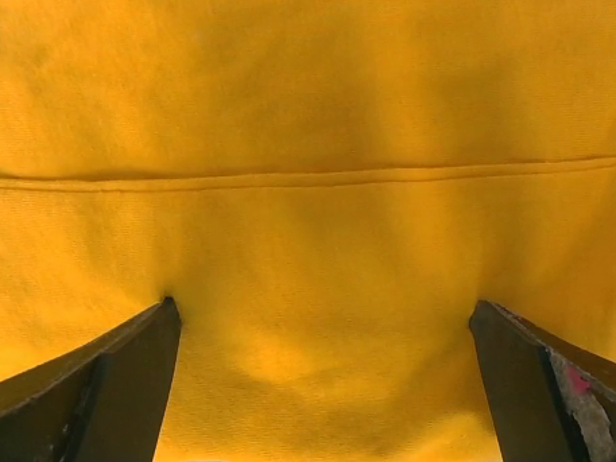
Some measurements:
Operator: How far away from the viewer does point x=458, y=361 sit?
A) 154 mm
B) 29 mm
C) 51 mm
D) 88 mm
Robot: A
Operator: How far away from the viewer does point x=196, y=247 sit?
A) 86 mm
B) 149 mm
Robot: B
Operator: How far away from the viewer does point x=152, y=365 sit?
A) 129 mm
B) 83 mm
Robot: A
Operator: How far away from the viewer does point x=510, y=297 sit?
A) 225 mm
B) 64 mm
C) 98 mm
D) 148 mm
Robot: D
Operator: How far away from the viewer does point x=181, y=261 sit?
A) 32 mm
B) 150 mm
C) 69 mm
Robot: B
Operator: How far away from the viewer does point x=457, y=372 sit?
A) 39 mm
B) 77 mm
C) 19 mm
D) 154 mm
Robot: D
